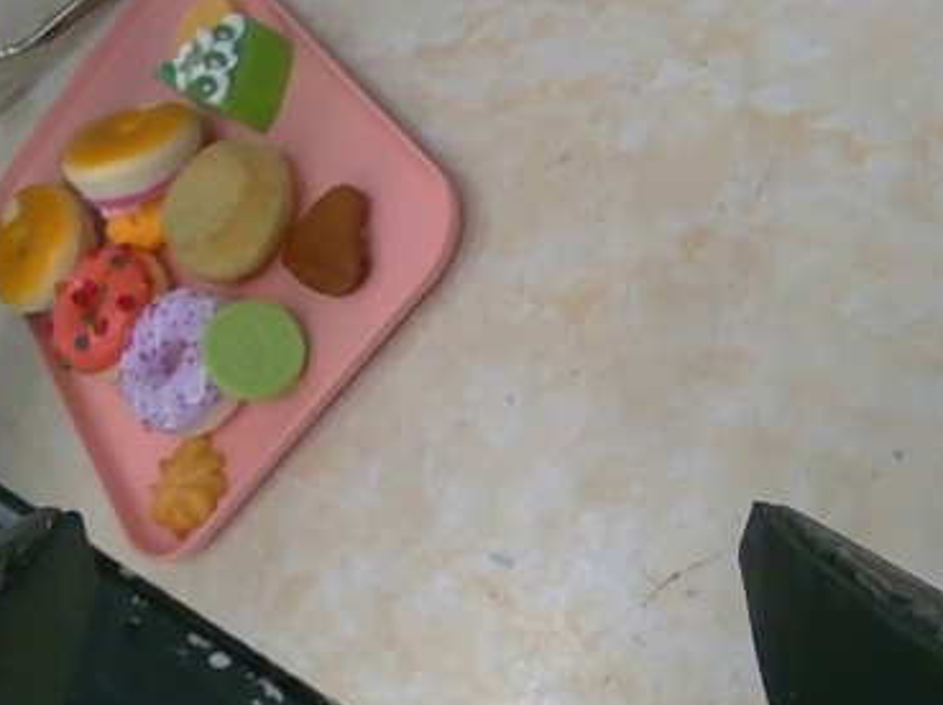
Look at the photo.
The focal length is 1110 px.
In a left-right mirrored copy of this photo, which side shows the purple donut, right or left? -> right
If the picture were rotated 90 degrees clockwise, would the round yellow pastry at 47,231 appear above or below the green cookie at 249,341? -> above
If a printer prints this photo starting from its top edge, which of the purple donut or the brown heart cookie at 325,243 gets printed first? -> the brown heart cookie
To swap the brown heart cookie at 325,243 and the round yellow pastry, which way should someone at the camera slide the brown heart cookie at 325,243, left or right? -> left
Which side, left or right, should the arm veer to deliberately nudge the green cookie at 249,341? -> left
